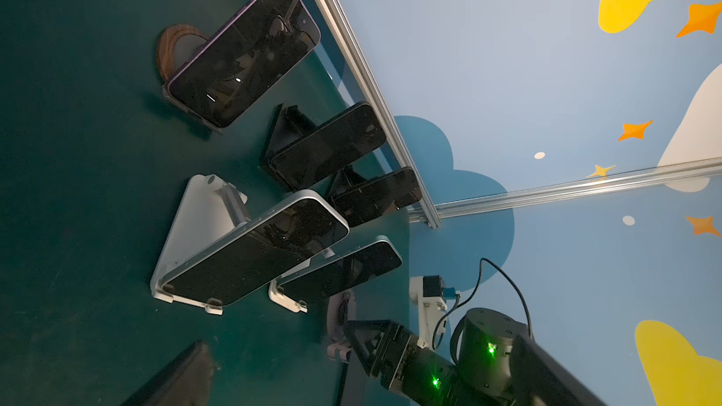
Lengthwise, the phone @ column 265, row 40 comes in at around 143 millimetres.
